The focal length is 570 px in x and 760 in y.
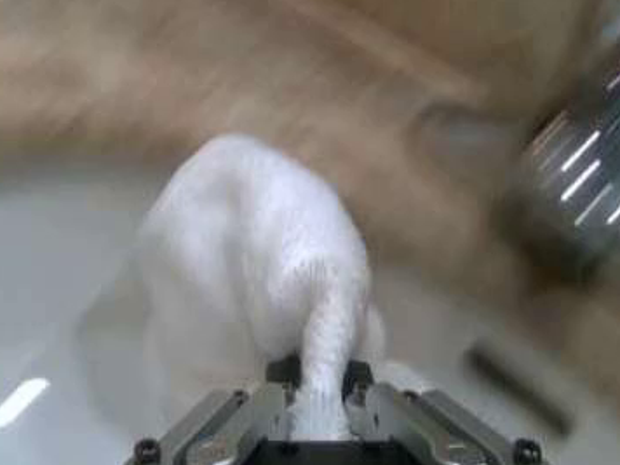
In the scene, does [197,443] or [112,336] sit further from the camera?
[112,336]

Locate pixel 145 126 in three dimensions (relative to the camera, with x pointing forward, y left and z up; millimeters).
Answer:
(251, 75, 37)

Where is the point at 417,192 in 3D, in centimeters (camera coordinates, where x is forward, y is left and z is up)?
(26.3, -4.9, 1.5)

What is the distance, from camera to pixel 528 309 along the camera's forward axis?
0.787 feet

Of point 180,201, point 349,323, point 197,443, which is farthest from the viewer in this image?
point 180,201

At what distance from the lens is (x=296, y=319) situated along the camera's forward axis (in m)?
0.18

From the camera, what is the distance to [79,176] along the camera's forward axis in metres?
0.25

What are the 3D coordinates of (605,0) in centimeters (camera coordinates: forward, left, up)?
(19.7, -10.3, 6.1)

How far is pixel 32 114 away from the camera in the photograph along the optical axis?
23.8cm

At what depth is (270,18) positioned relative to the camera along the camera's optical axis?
33.8 centimetres

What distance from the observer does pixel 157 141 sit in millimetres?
252

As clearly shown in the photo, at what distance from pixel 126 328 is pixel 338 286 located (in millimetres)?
147

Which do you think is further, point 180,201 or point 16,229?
point 16,229

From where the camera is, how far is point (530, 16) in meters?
0.29

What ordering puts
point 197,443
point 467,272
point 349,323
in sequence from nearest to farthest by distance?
1. point 197,443
2. point 349,323
3. point 467,272

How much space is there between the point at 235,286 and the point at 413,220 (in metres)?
0.09

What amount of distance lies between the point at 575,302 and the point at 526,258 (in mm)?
23

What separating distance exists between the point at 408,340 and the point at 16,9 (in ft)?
0.77

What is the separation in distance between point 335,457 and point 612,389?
0.466 ft

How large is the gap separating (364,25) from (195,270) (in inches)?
7.50

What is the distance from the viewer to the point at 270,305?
0.604 feet

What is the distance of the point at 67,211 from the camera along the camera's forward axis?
0.847 feet

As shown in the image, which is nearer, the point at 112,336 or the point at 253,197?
the point at 253,197
